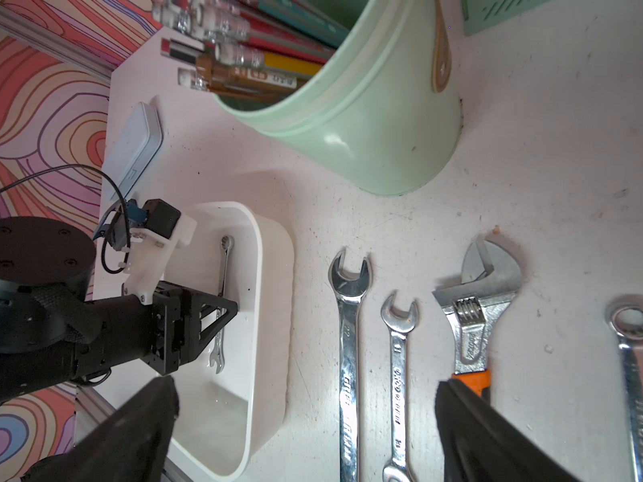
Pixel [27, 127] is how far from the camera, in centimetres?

56.8

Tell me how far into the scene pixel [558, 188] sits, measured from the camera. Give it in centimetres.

18.4

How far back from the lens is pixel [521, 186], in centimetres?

19.5

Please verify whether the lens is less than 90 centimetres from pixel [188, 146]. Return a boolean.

True

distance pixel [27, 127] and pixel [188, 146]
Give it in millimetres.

456

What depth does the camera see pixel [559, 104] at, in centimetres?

18.7

